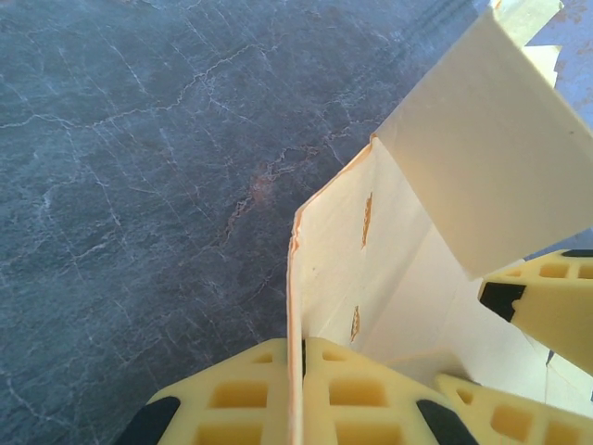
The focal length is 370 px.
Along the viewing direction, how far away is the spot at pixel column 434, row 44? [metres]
0.385 metres.
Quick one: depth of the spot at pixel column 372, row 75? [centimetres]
26.9 centimetres.
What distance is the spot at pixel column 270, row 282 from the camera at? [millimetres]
146 millimetres.
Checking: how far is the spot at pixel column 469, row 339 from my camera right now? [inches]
7.8 inches.
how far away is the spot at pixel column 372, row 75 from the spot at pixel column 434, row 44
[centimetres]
16.9 centimetres.
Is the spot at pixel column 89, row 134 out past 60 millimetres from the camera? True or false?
True.
